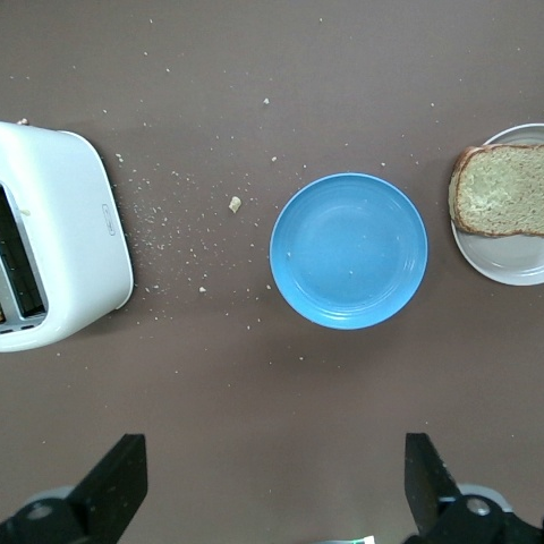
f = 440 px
Spin the picture half a turn in its own plane. Which side of the toaster seen at (31, 186) is the slice seen at (503, 184) on then, right or left?
left
Copying the photo's arrangement of the toaster seen at (31, 186) and the slice seen at (503, 184) onto a shelf, which side would the slice seen at (503, 184) occupy, right or left?
right
